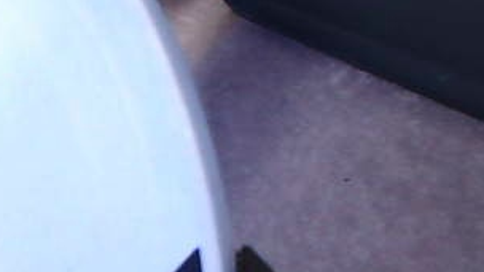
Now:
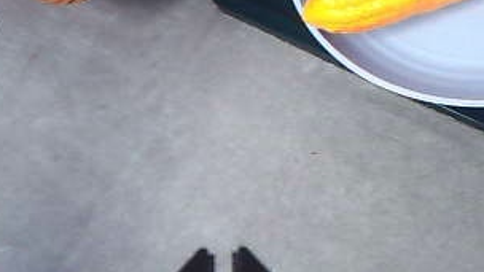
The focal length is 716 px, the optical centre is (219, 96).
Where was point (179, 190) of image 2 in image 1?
hidden
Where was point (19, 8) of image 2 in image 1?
hidden
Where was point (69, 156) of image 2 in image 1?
hidden
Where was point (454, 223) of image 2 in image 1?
out of view
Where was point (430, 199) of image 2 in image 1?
out of view
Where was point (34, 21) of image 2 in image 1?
hidden
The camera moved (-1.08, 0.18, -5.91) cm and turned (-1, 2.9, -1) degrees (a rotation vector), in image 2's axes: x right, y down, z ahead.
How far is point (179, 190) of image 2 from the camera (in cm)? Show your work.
In image 1: hidden, so can't triangulate
Estimated depth ≈ 38.7 cm
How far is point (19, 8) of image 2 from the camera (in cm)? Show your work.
In image 1: hidden, so can't triangulate
Estimated depth ≈ 46.4 cm
